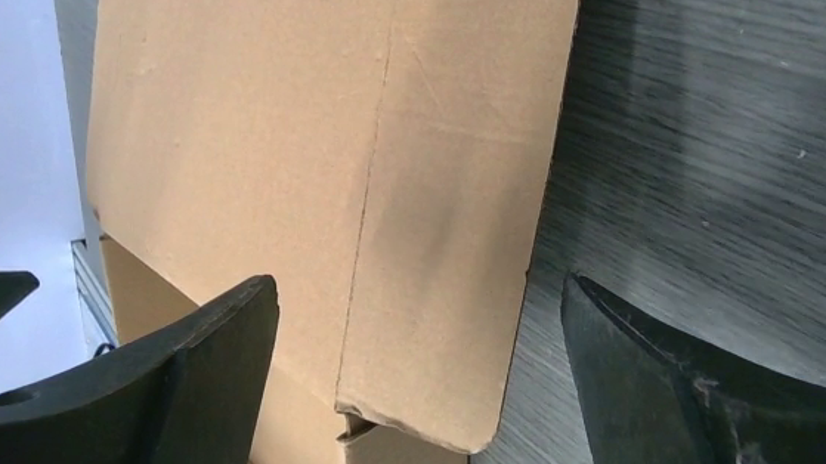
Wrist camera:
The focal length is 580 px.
The lateral correction needed for the box seen at <333, 43> is to the left.
